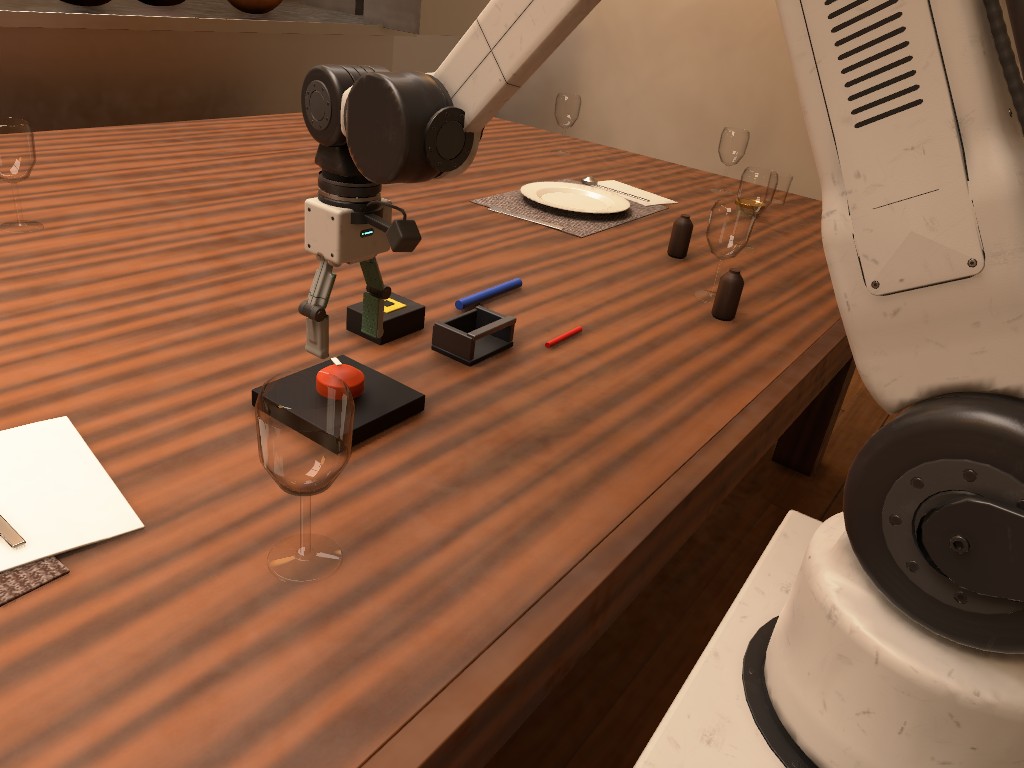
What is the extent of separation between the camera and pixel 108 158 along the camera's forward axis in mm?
1725

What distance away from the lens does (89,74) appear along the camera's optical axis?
2.349m

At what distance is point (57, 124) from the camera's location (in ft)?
7.635

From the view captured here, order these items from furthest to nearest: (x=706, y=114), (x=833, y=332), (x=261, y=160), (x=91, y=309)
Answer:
(x=706, y=114)
(x=261, y=160)
(x=833, y=332)
(x=91, y=309)

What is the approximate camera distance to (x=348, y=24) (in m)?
2.953

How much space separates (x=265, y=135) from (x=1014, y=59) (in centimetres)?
202.5

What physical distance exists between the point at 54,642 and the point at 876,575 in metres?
0.561

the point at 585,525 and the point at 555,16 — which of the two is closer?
the point at 555,16

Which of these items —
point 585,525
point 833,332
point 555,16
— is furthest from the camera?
point 833,332

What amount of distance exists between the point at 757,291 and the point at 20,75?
2.088m

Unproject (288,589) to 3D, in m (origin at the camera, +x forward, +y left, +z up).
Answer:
(0.655, 0.186, -0.171)

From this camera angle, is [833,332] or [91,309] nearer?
[91,309]

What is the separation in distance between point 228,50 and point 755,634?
2745 mm

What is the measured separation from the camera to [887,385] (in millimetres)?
420

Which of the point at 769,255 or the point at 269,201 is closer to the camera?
the point at 269,201

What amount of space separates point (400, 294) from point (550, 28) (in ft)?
2.301

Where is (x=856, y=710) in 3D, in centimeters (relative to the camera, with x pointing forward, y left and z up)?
(43.3, -18.9, -17.9)

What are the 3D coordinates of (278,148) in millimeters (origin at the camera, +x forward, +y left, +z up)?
(1997, 592, 597)

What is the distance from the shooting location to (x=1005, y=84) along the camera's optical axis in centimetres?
37.5

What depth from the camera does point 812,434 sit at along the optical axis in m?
2.295

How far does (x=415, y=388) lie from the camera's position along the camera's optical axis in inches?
38.74

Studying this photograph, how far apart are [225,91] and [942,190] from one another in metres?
2.798

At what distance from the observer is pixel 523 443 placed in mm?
901
